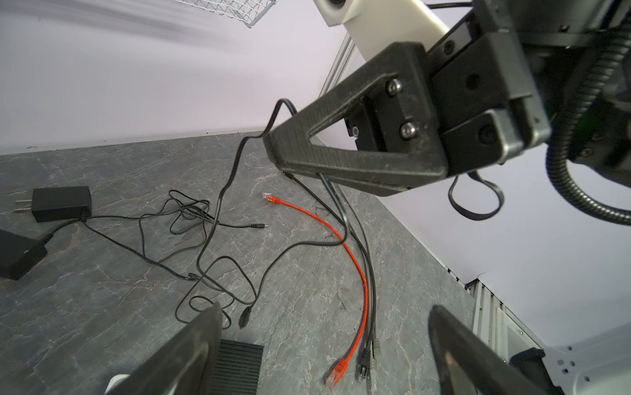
closest to cam between the thinner barrel plug near (254,225) and the small black plug near (244,316)?

small black plug

Depth comparison between pixel (144,14) and pixel (498,341): which is farther?

pixel (498,341)

the depth at pixel (487,326) (inches)? Leave out the unit.

21

More than 6.5in between the camera and pixel (487,54)? Answer yes or no.

no

Using depth, how far is the thinner barrel plug near (254,225) from the small black plug near (244,316) (inches)? Leave out the unit.

6

Which sits in front relative to the camera, pixel (166,313) or pixel (379,313)?

pixel (166,313)

Depth reading at pixel (60,100) (inches)? Leave out the unit.

13

How far do you reckon pixel (144,14) is from pixel (487,326) (inches)? Leave out the unit.

36

